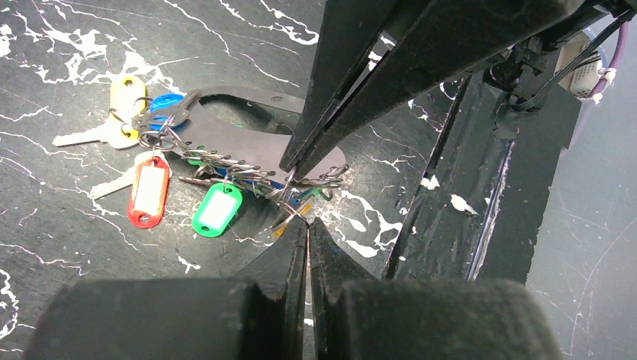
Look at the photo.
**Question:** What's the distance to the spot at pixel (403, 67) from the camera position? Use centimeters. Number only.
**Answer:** 9.2

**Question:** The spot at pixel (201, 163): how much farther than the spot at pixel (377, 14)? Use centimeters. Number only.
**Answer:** 10.4

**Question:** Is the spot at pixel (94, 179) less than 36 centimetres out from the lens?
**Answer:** Yep.

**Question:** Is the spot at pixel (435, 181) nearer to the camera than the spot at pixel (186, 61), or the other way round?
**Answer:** spot at pixel (186, 61)

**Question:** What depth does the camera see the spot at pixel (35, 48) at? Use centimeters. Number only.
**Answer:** 22.2

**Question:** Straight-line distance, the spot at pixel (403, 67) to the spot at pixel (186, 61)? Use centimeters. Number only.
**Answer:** 20.6

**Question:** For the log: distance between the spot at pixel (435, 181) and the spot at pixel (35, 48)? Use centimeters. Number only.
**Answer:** 32.0

